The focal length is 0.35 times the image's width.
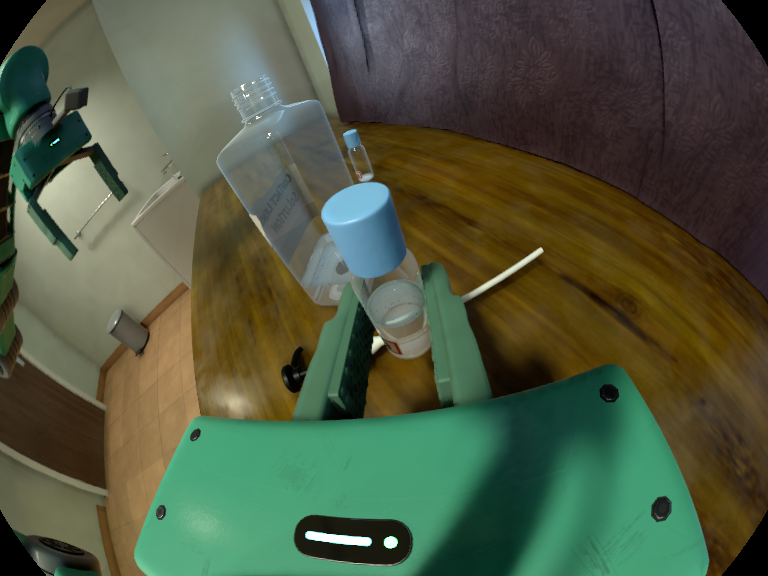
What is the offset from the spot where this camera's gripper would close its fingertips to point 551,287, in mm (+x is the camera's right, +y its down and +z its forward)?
(145, 5, 65)

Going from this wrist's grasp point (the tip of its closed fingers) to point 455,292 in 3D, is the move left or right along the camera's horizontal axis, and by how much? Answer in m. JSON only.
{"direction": "right", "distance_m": 0.058}

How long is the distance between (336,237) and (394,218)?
19 millimetres

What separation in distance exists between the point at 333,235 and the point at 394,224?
1.9 cm

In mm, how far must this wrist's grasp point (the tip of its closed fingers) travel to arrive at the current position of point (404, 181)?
294

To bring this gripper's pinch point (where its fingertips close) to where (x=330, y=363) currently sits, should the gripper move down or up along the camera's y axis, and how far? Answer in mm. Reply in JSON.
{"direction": "down", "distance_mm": 30}

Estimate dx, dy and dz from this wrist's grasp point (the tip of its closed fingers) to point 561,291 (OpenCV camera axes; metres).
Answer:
(0.153, 0.009, 0.060)

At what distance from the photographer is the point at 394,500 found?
3.2cm

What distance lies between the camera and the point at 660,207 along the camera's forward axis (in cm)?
20.5

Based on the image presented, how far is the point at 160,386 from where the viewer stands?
1291mm

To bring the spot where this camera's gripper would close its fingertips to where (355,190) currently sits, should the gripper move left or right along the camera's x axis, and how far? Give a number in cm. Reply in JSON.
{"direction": "left", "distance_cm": 1.7}

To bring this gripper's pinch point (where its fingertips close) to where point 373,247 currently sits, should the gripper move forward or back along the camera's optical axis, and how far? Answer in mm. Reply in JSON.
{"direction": "back", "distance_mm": 66}

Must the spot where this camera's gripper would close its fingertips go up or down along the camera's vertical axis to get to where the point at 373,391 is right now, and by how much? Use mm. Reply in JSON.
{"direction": "down", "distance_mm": 88}

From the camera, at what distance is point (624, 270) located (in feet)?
0.632

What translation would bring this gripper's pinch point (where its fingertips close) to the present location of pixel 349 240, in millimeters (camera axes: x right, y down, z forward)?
(-18, -8, -68)

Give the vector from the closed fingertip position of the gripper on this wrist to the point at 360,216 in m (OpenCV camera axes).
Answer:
(-0.014, -0.014, -0.073)

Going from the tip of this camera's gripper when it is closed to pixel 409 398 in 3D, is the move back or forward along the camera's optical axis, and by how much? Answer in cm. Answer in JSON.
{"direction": "forward", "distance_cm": 4.4}

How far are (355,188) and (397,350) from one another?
79 millimetres

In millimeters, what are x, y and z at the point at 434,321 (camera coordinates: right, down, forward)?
(17, 11, 88)

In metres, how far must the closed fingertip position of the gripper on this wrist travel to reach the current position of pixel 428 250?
0.147
